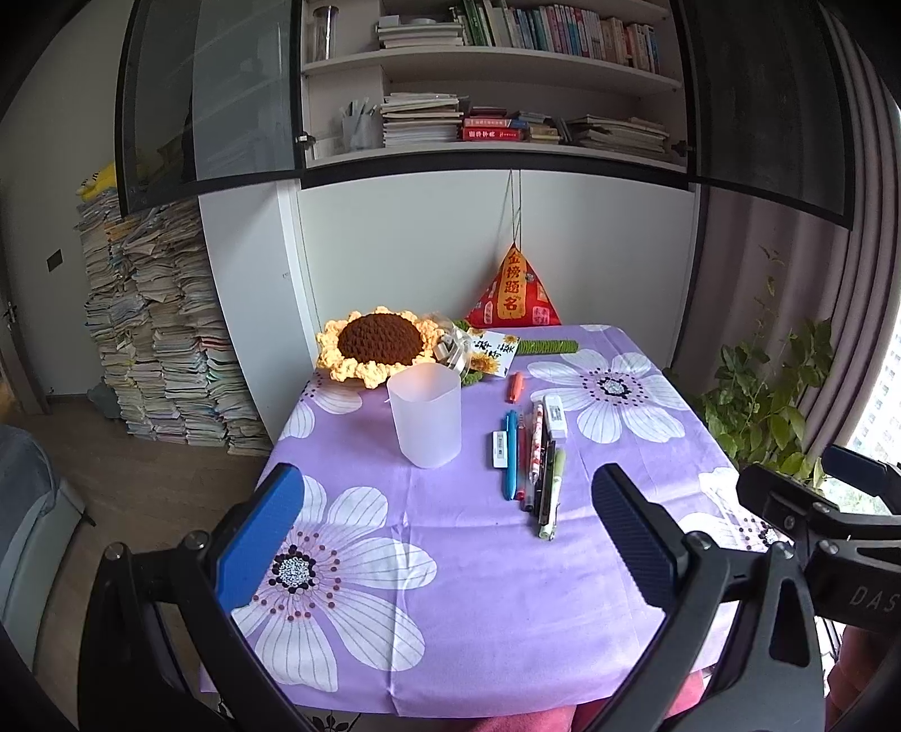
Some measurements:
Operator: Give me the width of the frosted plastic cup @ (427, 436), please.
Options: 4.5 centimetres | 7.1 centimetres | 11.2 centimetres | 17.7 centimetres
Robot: 7.1 centimetres
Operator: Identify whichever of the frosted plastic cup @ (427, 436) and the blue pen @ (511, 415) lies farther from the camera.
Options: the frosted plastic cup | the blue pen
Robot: the blue pen
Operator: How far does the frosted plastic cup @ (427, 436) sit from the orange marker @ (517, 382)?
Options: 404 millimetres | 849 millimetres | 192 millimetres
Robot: 192 millimetres
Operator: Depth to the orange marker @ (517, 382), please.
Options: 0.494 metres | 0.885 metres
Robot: 0.494 metres
